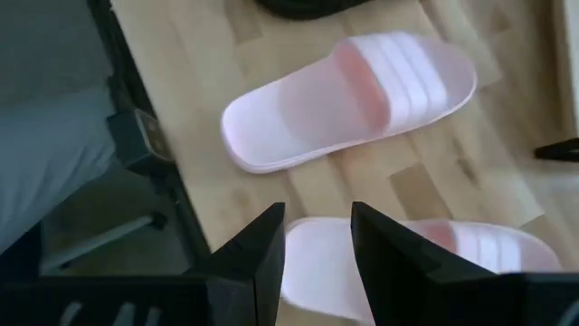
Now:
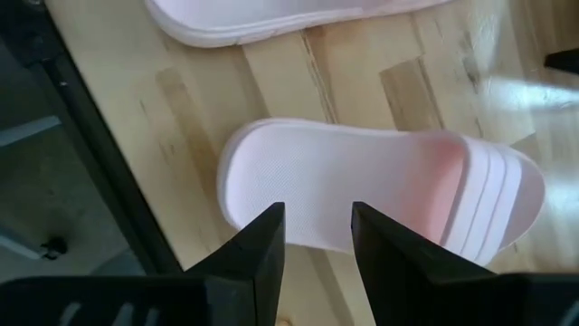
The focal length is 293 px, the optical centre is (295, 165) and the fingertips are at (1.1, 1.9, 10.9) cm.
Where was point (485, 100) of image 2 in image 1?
[484, 189]
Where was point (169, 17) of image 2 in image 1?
[241, 159]
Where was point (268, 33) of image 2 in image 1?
[303, 161]
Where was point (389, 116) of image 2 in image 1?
[399, 207]
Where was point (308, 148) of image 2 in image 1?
[338, 239]
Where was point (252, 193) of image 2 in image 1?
[298, 274]
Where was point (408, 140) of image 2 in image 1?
[416, 225]
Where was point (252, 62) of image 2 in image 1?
[294, 179]
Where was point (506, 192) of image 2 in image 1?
[505, 263]
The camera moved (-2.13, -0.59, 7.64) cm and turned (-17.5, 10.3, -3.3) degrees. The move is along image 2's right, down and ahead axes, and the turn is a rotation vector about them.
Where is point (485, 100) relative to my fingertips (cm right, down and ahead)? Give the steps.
In image 1: (484, 189)
Lens distortion: small
With the camera's turn undone = (484, 189) rotated by (17.5, -10.3, 3.3) degrees = (420, 109)
Parallax in x = 420 - 485 = -65 px
Pixels from centre = 420 - 295 = 125 px
Depth = (focal length * move right - pixels from centre * move ahead) / parallax = (293 * (-2.13) - 125 * 7.64) / (-65) = (-624.09 - 955) / (-65) = -1579.09 / (-65) = 24.3 cm
Right of the camera = (x - centre x) * depth / focal length = (485 - 295) * 24.3 / 293 = 15.8 cm
Down from the camera = (y - centre y) * depth / focal length = (100 - 165) * 24.3 / 293 = -5.4 cm
Offset = (right, down, depth) - fingertips = (15.8, -5.4, 24.3) - (1.1, 1.9, 10.9) = (14.7, -7.3, 13.4) cm
Between the fingers? no
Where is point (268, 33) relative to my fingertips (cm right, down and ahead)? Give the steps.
In image 1: (303, 161)
Lens distortion: small
With the camera's turn undone = (303, 161) rotated by (17.5, -10.3, 3.3) degrees = (252, 66)
Parallax in y = 66 - 33 = 33 px
Pixels from centre = 66 - 165 = -99 px
Depth = (focal length * move down - pixels from centre * move ahead) / parallax = (293 * (-0.59) - (-99) * 7.64) / 33 = (-172.87 - (-756.36)) / 33 = 583.49 / 33 = 17.7 cm
Right of the camera = (x - centre x) * depth / focal length = (268 - 295) * 17.7 / 293 = -1.6 cm
Down from the camera = (y - centre y) * depth / focal length = (33 - 165) * 17.7 / 293 = -8.0 cm
Offset = (right, down, depth) - fingertips = (-1.6, -8.0, 17.7) - (1.1, 1.9, 10.9) = (-2.7, -9.9, 6.8) cm
Between the fingers? no
